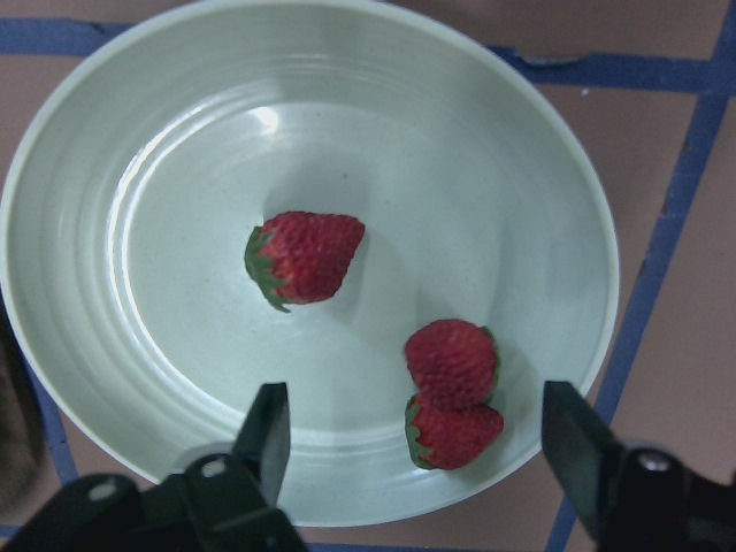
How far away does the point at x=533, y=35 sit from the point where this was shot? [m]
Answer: Looks like 0.153 meters.
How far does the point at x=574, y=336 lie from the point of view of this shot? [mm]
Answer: 180 millimeters or so.
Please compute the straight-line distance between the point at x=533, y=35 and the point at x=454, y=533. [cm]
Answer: About 22.1 centimeters apart.
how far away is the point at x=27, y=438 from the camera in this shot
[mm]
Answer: Roughly 230 millimeters.
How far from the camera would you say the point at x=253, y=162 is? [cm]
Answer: Maybe 16.4 centimeters.
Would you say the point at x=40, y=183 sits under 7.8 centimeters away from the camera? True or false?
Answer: False.
